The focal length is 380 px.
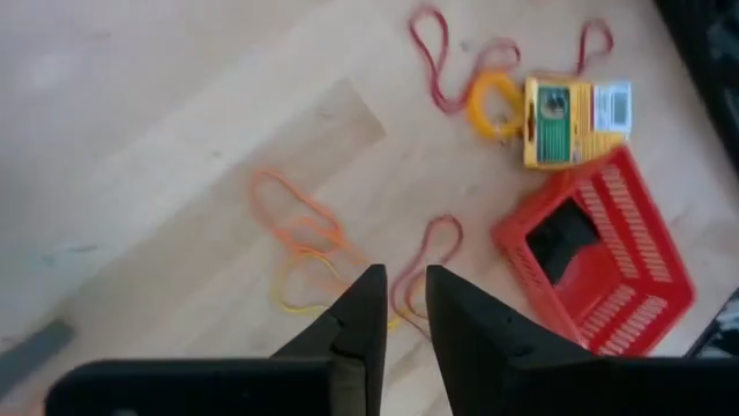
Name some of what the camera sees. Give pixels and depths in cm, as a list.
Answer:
- red basket (595,266): 33.2 cm
- yellow packet (572,116): 30.4 cm

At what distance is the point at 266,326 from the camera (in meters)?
0.25

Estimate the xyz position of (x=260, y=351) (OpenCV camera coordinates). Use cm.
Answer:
(-7.6, 9.5, 25.2)

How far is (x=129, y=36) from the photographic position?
218 millimetres

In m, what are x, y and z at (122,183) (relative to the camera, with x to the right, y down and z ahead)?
(-0.149, -0.017, 0.222)

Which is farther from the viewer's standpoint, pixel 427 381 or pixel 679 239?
pixel 679 239

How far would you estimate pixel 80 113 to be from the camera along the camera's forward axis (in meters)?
0.21

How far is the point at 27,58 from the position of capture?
0.20 m

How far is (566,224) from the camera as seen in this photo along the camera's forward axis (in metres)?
0.28

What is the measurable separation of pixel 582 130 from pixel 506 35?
10.0 cm

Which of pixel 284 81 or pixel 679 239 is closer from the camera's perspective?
pixel 284 81

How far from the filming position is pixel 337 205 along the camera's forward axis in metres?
0.26

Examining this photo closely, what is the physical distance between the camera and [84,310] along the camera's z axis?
22.0 centimetres

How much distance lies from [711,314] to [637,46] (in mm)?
288

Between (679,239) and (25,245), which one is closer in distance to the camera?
(25,245)

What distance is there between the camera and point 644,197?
10.79 inches

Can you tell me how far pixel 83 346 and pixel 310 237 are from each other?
5.84 inches

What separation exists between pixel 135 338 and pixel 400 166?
205 mm
